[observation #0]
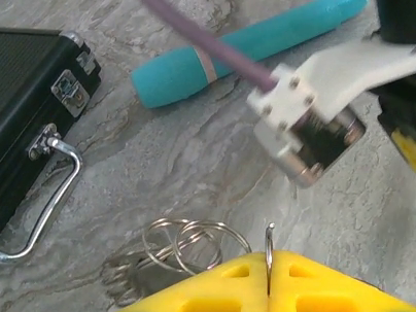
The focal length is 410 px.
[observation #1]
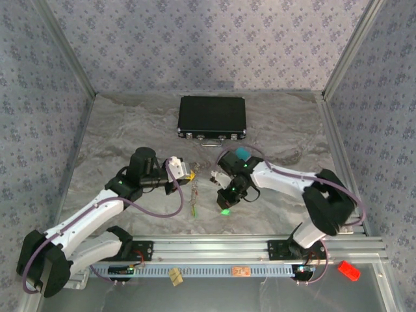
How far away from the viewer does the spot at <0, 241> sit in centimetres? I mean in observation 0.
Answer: 35.3cm
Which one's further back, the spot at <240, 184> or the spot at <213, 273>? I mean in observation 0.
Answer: the spot at <240, 184>
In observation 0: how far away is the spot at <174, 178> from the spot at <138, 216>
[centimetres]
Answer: 4.0cm
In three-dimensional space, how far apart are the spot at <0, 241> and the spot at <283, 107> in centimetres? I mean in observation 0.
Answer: 29.0cm
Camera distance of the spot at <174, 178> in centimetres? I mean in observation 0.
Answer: 33.7cm
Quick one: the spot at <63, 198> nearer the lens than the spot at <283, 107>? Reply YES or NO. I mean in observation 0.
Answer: NO
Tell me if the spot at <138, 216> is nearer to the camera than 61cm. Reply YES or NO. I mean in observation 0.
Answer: YES
